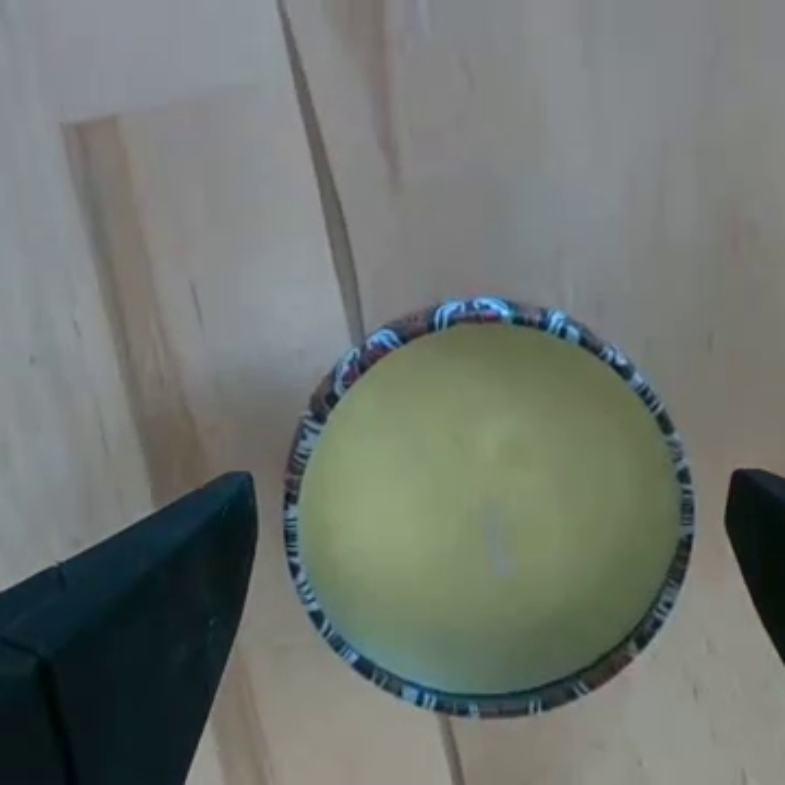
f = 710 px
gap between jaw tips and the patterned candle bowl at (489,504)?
4 millimeters

